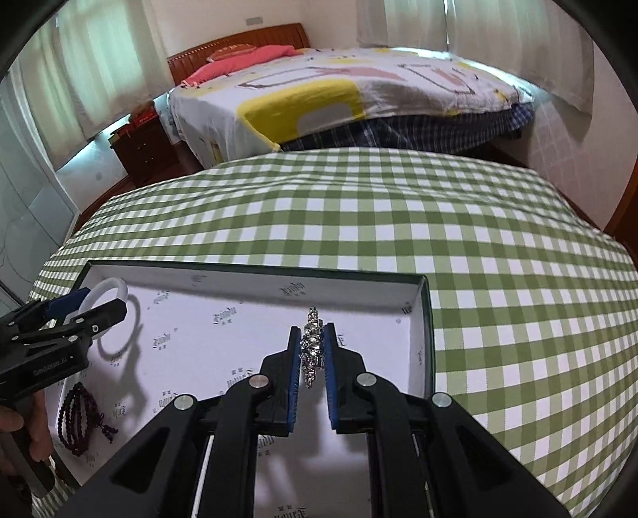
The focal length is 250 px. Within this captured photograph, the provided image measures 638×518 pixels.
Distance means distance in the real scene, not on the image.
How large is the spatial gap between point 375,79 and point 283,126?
0.725ft

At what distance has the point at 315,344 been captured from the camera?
12.4 cm

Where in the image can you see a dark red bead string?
(77, 414)

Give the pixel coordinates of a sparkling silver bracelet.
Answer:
(312, 350)

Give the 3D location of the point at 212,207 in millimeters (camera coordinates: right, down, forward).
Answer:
(-107, -72, 243)

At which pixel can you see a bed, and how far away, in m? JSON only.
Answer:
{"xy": [339, 99], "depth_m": 0.335}

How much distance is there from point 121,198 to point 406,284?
1.937ft

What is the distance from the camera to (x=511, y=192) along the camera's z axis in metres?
0.226

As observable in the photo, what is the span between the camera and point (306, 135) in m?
0.359

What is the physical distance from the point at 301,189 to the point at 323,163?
0.341 ft

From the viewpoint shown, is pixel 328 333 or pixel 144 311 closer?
pixel 328 333

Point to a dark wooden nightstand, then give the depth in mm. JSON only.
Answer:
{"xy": [146, 148], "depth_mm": 1429}

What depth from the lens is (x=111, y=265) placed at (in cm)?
18.4

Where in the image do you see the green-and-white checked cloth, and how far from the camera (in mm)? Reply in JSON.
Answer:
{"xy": [499, 298], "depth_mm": 139}

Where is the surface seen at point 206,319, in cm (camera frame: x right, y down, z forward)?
(-7.6, 3.3, 16.6)

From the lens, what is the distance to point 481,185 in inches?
9.46

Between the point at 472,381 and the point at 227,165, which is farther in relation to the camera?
the point at 227,165

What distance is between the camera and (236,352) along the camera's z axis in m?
0.148

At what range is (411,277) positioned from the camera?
0.415 feet

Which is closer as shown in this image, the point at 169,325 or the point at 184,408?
the point at 184,408

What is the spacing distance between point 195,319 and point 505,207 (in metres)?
0.296

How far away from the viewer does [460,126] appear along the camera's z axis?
0.522m
